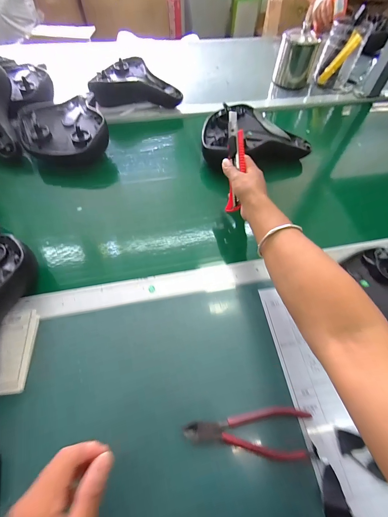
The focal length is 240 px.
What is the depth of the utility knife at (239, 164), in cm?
42.4
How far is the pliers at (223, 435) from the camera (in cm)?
28.6
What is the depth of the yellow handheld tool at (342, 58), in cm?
72.3
